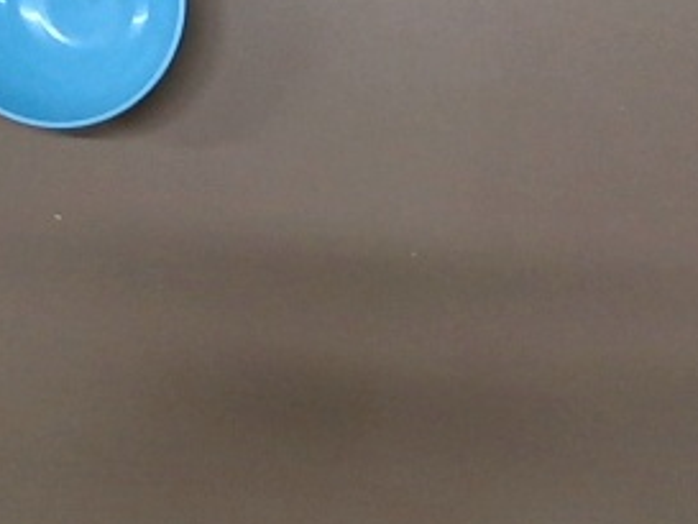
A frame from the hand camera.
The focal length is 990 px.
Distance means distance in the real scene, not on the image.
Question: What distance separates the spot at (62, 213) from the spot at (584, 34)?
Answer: approx. 31.6 centimetres

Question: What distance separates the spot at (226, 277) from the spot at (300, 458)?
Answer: approx. 11.9 centimetres

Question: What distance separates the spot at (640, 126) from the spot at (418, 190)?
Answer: approx. 13.3 centimetres

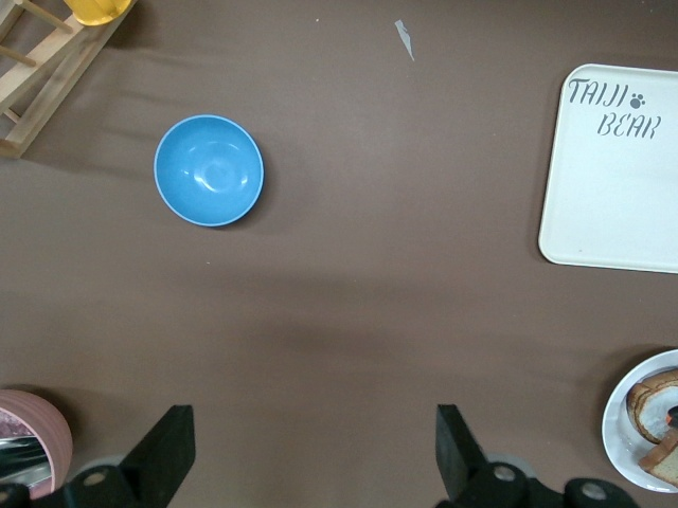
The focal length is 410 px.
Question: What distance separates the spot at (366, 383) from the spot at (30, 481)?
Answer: approx. 49.0 centimetres

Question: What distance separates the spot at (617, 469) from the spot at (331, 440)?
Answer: approx. 42.9 centimetres

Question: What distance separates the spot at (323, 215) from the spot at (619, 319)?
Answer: approx. 45.4 centimetres

